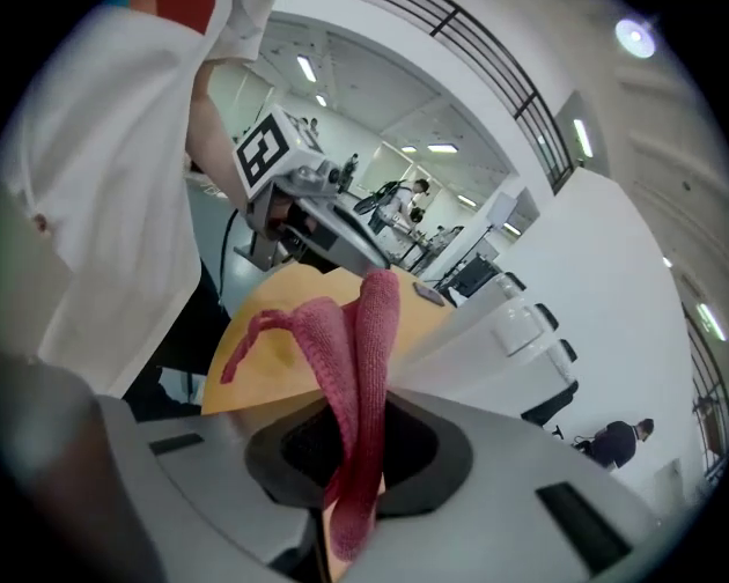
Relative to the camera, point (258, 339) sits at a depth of 26.1 cm.
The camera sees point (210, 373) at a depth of 18.5 cm.
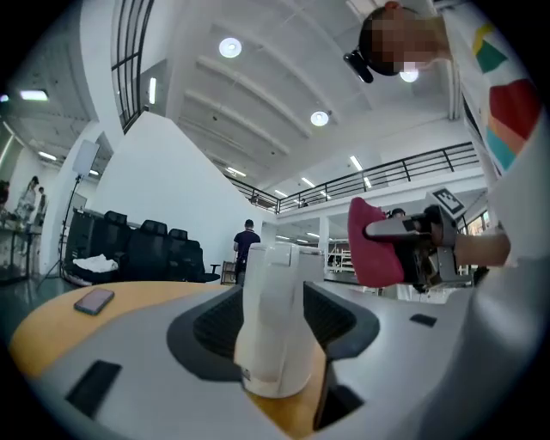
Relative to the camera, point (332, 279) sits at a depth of 146.0 cm.
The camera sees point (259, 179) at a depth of 875.2 cm.
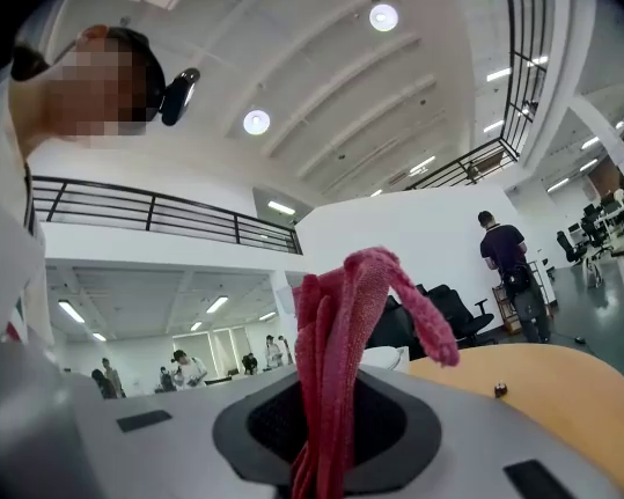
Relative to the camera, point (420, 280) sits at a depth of 258.3 cm.
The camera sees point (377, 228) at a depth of 328.6 cm.
